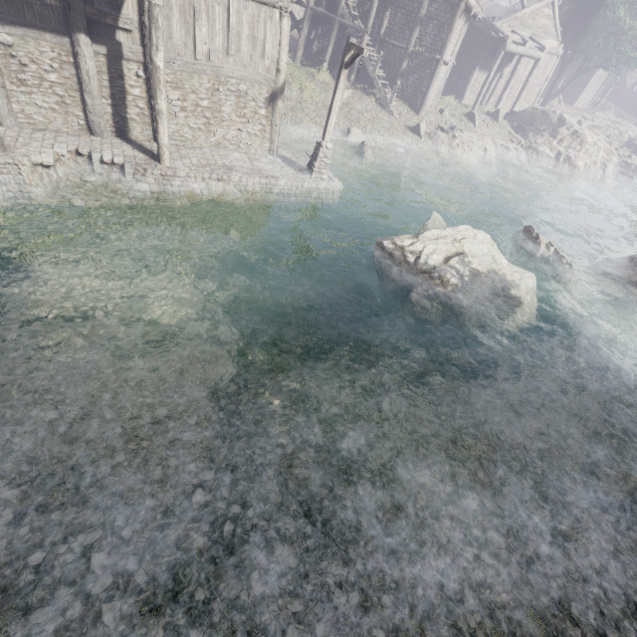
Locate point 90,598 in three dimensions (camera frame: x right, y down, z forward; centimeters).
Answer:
(-324, 398, 452)

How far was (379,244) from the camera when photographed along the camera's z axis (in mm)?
11367

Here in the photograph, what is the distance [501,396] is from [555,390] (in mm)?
2203

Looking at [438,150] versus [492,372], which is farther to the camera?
[438,150]

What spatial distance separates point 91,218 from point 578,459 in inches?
626

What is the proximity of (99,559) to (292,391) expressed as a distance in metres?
4.40

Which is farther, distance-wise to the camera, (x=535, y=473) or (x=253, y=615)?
(x=535, y=473)

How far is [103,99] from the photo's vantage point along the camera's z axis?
11547 mm

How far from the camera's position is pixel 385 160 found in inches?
783

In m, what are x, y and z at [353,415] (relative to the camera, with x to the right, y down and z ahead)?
(0.85, 2.33, 7.64)

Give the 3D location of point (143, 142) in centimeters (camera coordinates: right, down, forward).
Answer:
(-701, -705, 1277)

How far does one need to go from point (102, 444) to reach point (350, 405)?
206 inches

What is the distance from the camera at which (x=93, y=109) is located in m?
11.4

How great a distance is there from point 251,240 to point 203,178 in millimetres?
3097

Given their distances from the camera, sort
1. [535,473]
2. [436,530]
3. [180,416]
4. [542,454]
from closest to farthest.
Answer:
[436,530], [180,416], [535,473], [542,454]

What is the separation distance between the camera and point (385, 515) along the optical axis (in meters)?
6.08

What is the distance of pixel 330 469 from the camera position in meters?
6.56

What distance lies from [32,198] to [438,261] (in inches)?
537

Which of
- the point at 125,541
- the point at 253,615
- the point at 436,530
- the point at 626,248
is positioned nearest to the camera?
the point at 253,615

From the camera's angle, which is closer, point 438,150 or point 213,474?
point 213,474

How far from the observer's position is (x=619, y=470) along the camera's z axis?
723cm

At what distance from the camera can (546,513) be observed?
21.8 feet

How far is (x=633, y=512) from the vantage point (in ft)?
23.0
